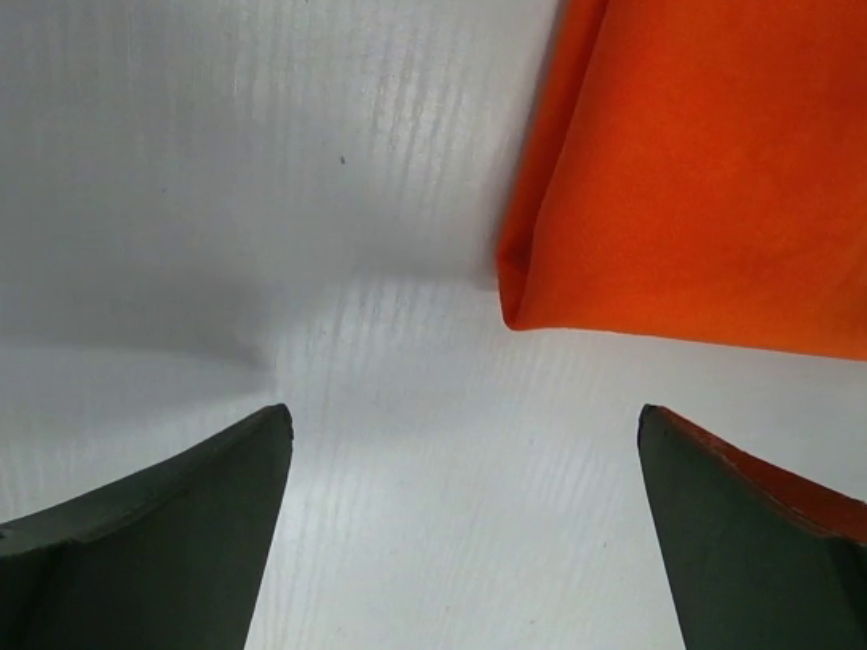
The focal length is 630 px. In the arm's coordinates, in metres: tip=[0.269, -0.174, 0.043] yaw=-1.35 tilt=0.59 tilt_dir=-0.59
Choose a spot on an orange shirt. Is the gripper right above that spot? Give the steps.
Orange shirt: pixel (722, 146)
Where the gripper would land: (408, 365)
Offset right in the picture ≈ 0.088 m
Offset up in the picture ≈ 0.054 m
Picture right, in the arm's axes = (cos(yaw), sin(yaw)) = (cos(-1.35), sin(-1.35)) = (0.219, -0.976)
Picture up, in the arm's axes = (-sin(yaw), cos(yaw)) = (0.976, 0.219)
Move = offset right × picture right + offset up × picture up = 0.088 × (0.219, -0.976) + 0.054 × (0.976, 0.219) = (0.072, -0.074) m
Goal = tip + move = (0.269, -0.174) + (0.072, -0.074) = (0.341, -0.248) m
Distance to move = √(0.072² + (-0.074)²) = 0.103 m
Lined up (within 0.02 m)? 0.103 ≥ 0.02, so no
